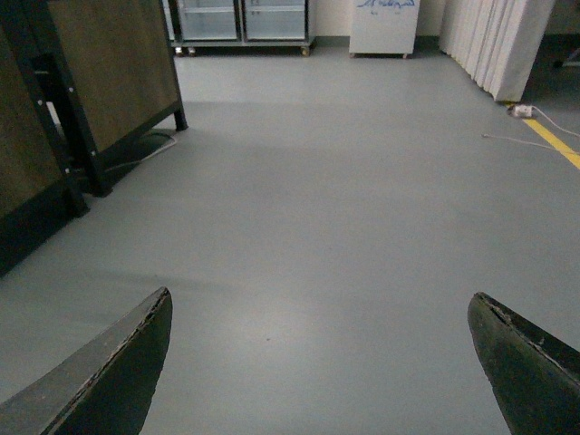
Q1. Depth of the spot at <111, 398> from the viewer?
A1. 7.1 cm

Q2. Please determine how far apart the spot at <70, 397> and the spot at <111, 398> are.
A2. 1.1 cm

Q3. What's the range from the camera to the spot at <504, 383>?
A3. 8.5 cm

Q4. I'm trying to figure out if the spot at <511, 407> or the spot at <70, 397> is closer to the camera. Which?
A4. the spot at <70, 397>

Q5. I want to know how far the spot at <166, 334> is from the camera.
A5. 9.4 cm

Q6. Taking depth into account, what's the distance between the spot at <504, 383> and the spot at <166, 334>?
A6. 8.4 cm

Q7. How far does the camera sit from the spot at <121, 342>?
A7. 7.5 cm

